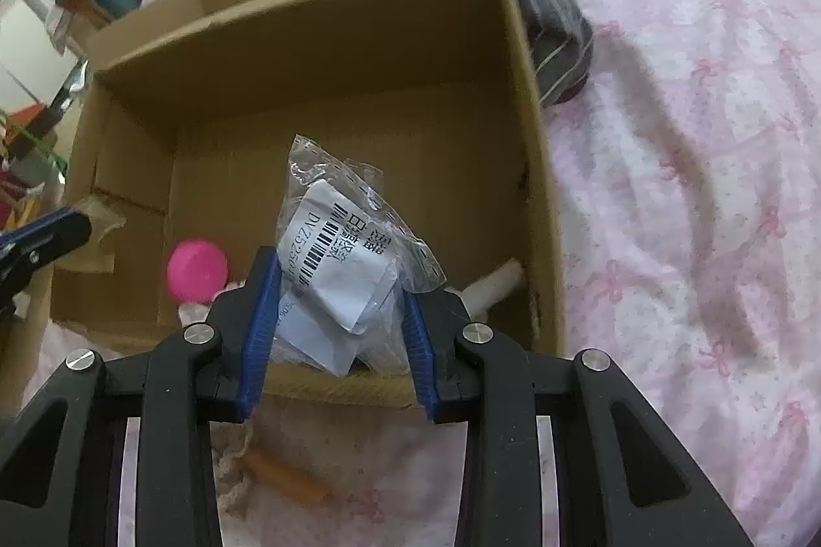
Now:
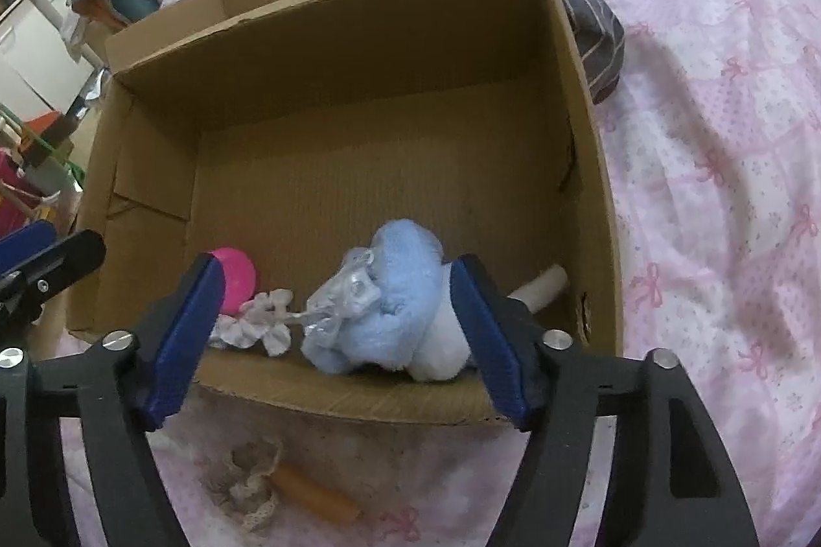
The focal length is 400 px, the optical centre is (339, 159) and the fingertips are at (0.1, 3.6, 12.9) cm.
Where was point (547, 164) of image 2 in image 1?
[509, 162]
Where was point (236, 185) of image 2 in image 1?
[212, 179]
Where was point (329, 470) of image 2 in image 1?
[298, 453]
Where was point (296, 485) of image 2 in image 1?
[266, 467]
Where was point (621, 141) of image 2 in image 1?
[586, 140]
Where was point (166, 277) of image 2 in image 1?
[144, 271]
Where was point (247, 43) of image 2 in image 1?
[223, 42]
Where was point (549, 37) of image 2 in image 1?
[505, 43]
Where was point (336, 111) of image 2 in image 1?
[308, 108]
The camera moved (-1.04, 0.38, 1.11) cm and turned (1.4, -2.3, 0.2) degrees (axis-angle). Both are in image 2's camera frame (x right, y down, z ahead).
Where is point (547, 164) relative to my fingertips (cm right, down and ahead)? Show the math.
Match in image 1: (509, 162)
Lens distortion: too large to triangulate
Depth ≈ 21.1 cm
Right of the camera ≈ 12.1 cm
Down from the camera ≈ 0.3 cm
Offset = (right, down, depth) - fingertips = (12.1, 0.3, 21.1) - (0.1, 3.6, 12.9) = (12.0, -3.3, 8.2) cm
Between the fingers? no
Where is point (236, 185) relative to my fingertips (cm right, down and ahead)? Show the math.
Match in image 1: (212, 179)
Lens distortion: small
With the camera's turn undone = (212, 179) rotated by (-1.4, 2.3, -0.2) degrees = (229, 189)
Disparity in x = 229 - 236 = -7 px, too small to triangulate
Depth ≈ 30.0 cm
Right of the camera ≈ -7.9 cm
Down from the camera ≈ 2.0 cm
Offset = (right, down, depth) - fingertips = (-7.9, 2.0, 30.0) - (0.1, 3.6, 12.9) = (-8.0, -1.6, 17.1) cm
Between the fingers? no
